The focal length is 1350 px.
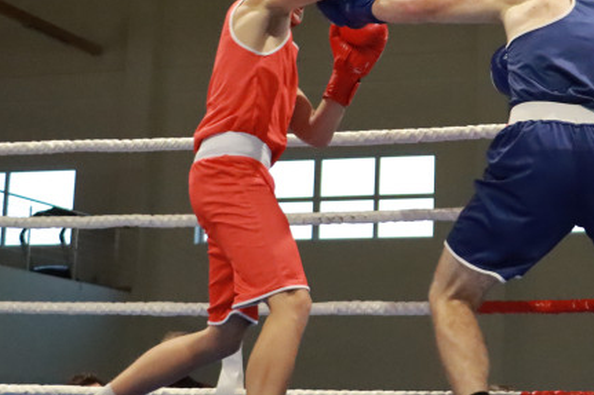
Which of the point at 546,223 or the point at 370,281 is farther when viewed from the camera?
the point at 370,281

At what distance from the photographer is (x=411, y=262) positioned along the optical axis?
12233 mm

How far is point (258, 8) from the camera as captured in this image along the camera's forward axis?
3.00 m

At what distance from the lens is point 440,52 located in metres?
12.2

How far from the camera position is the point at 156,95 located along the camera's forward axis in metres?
13.3

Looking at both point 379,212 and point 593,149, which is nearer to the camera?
point 593,149

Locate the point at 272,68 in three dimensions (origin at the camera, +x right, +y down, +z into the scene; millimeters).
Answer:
(-56, -290, 3047)

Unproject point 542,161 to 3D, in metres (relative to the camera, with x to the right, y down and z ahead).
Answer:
(0.48, -0.07, 2.62)

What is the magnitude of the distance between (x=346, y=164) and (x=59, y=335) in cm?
298

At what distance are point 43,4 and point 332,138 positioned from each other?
36.2 ft

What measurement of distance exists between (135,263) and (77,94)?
1.80 meters

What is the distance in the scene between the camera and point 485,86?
1179 cm

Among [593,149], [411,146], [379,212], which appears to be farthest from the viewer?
[411,146]

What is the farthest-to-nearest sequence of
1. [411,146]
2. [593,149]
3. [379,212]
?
1. [411,146]
2. [379,212]
3. [593,149]

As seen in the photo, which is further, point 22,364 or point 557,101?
point 22,364

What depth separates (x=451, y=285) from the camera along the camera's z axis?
8.90 ft

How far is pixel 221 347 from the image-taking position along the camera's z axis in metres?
3.08

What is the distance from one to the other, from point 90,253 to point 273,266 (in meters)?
10.8

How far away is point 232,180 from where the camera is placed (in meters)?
2.97

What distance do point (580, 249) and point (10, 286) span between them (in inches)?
194

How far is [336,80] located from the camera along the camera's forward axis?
10.7ft

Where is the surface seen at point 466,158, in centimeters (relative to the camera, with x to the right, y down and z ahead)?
(149, -34, 1188)

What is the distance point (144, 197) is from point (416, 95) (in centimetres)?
287
